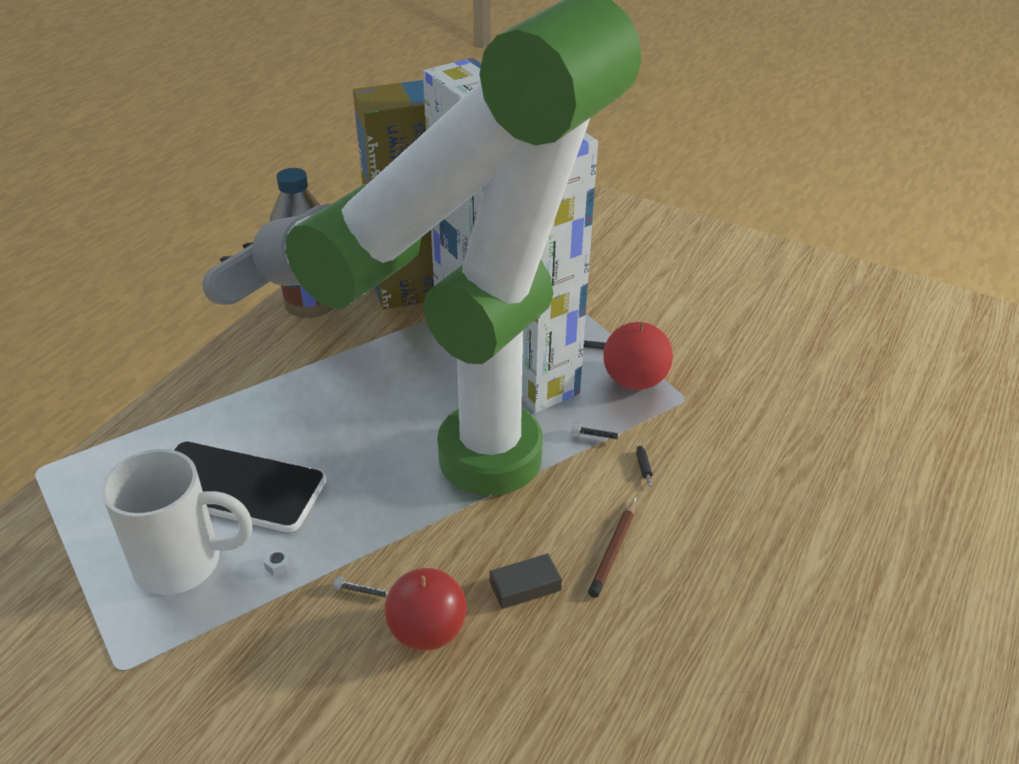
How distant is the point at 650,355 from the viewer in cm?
95.5

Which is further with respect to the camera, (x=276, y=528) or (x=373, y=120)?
(x=373, y=120)

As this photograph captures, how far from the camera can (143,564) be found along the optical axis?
77.9cm

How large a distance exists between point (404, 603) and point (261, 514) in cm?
19.0

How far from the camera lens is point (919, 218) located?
275.7cm

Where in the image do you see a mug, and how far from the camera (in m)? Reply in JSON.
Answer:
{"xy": [172, 531], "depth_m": 0.762}

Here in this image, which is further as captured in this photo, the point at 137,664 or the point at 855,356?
the point at 855,356

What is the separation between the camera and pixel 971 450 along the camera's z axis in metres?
0.94

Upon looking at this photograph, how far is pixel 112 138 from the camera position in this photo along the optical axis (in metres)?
3.08

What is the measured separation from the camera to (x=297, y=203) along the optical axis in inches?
39.69

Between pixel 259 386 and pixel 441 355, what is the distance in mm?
187

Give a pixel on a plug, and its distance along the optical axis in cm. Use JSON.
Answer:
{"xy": [644, 464], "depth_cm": 90.8}

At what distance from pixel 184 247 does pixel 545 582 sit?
2.09 m

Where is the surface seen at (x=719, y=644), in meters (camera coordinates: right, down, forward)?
(0.164, 0.205, 0.774)

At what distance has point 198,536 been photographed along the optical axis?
30.99 inches

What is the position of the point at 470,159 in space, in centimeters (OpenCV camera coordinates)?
(-2.7, -15.1, 67.1)

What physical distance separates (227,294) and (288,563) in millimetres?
242

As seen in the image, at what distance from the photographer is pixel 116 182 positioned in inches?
113.16

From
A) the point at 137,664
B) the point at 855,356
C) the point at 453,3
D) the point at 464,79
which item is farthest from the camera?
the point at 453,3
